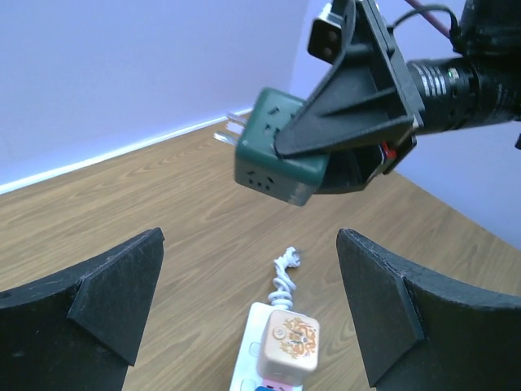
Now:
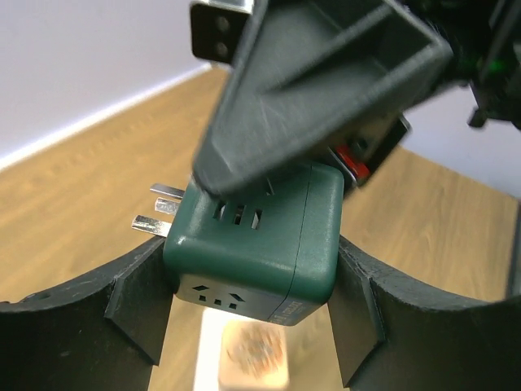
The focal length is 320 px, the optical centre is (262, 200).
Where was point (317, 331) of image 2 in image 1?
[342, 342]
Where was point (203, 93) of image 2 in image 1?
hidden
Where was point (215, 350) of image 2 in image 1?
[257, 335]
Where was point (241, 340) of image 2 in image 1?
[284, 326]
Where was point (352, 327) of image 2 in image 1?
on the gripper
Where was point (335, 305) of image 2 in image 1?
on the gripper
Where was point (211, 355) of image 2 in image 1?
[253, 338]
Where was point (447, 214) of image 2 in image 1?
[476, 269]
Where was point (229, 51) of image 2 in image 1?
moved
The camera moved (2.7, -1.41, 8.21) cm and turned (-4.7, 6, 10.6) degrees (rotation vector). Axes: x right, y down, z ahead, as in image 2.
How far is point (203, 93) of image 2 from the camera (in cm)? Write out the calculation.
Same point in image 1: hidden, so can't triangulate
Depth by eye ~ 69.4 cm
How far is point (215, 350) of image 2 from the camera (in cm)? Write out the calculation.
Same point in image 1: (257, 335)
Lens distortion: small
Corrected for the turn = (257, 335) rotated by (4.7, -6, -10.6) degrees = (246, 307)
Shift in y = 307 - 350 = -43 px
Pixels from centre = 307 - 200 = 107 px
Depth = (focal length * move down - pixels from centre * move ahead) / shift = (320 * (-1.41) - 107 * 8.21) / (-43) = (-451.2 - 878.47) / (-43) = -1329.67 / (-43) = 30.9 cm
